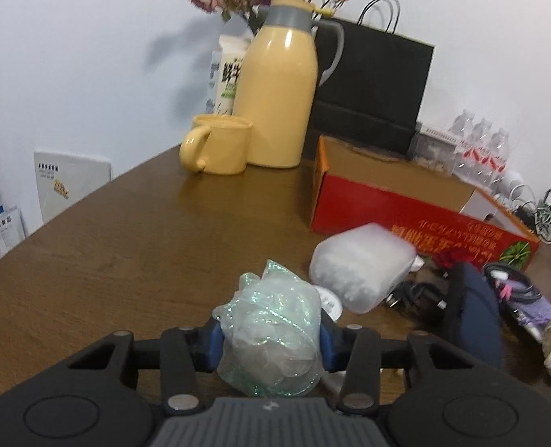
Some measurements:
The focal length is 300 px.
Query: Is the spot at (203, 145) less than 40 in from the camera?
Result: Yes.
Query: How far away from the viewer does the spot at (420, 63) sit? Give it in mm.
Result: 517 mm.
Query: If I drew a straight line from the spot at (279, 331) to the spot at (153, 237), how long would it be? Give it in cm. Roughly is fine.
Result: 20 cm.
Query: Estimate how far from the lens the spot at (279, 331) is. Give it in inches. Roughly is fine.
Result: 5 in.
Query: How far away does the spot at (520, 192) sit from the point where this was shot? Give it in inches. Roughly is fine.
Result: 25 in.
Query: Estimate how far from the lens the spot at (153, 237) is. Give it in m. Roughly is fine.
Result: 0.27 m.
